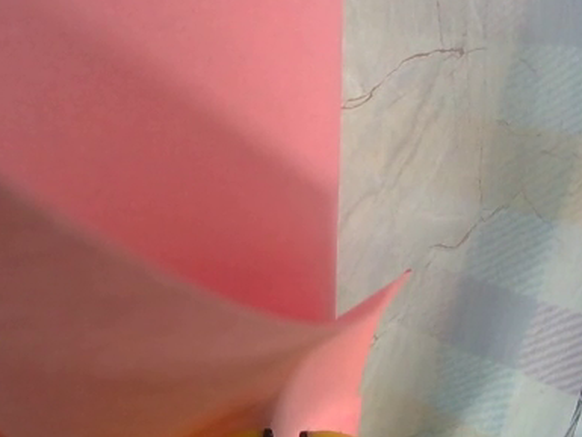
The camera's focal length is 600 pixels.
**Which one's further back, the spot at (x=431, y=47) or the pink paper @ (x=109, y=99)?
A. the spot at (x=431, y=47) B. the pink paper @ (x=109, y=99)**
A

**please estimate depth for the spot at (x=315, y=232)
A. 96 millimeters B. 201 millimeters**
A

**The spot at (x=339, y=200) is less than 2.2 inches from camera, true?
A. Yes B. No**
B

